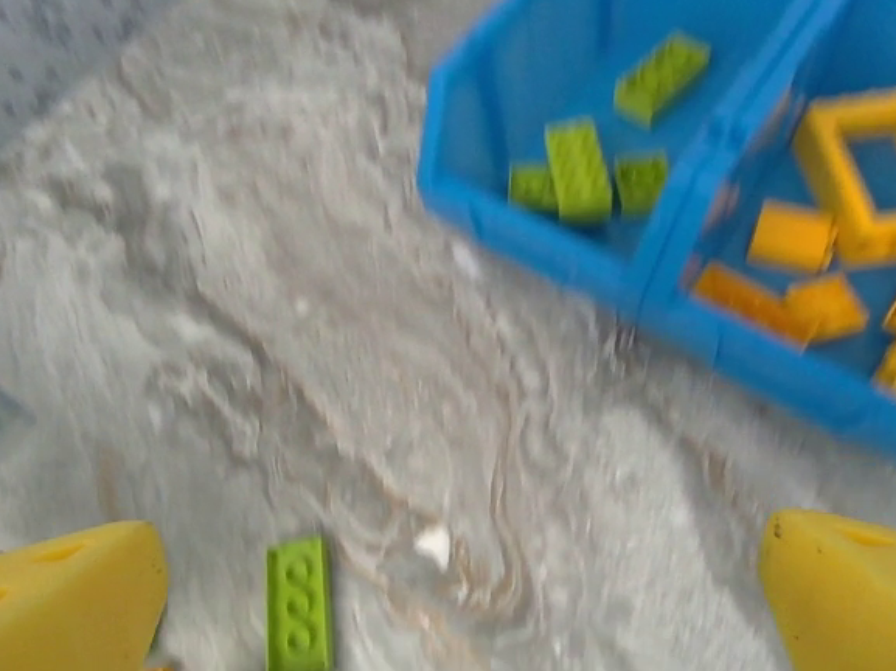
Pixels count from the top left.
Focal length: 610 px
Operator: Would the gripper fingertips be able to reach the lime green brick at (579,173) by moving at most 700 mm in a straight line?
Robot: Yep
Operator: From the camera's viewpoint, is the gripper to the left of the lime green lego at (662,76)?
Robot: Yep
